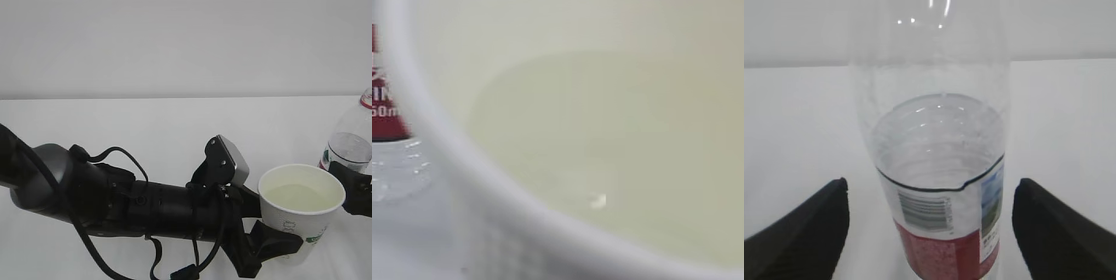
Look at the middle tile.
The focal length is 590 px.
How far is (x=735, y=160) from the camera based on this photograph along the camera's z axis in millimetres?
120

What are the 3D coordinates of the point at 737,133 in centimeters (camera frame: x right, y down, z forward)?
(3.6, -0.1, 11.7)

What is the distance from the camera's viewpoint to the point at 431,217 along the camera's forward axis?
268 millimetres

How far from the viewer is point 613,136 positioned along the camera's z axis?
0.127 meters

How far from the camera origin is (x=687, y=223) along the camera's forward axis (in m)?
0.133

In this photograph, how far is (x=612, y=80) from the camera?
0.393 feet

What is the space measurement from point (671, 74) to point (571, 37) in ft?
0.071

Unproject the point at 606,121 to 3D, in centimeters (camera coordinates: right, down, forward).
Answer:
(1.0, -0.4, 12.5)

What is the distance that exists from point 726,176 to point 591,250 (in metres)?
0.076

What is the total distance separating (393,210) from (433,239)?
24mm

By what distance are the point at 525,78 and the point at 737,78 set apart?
0.132 ft

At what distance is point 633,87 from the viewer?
12.1 cm

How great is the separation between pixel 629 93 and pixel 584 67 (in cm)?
1.1

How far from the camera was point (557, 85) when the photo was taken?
117 millimetres

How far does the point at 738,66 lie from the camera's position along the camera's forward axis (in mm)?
111

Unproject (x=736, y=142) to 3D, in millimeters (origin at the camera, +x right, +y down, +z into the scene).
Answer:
(36, 0, 118)

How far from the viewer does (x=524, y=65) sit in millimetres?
110

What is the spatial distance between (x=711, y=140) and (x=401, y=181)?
7.01 inches

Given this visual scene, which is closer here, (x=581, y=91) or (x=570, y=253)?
(x=570, y=253)
